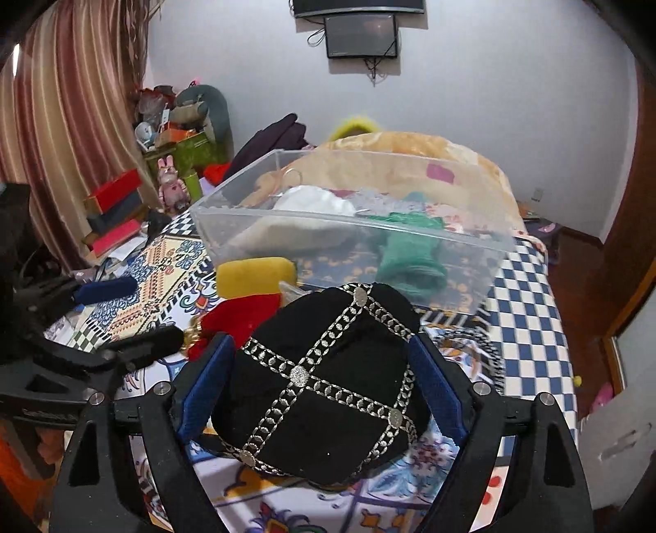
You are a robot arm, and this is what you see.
Find the red velvet pouch. Give the pixel, then the depth in m.
(238,315), 0.161 meters
Locate the yellow sponge and estimate the distance from the camera (m).
(254,276), 0.183 meters
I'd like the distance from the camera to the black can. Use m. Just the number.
no black can in view
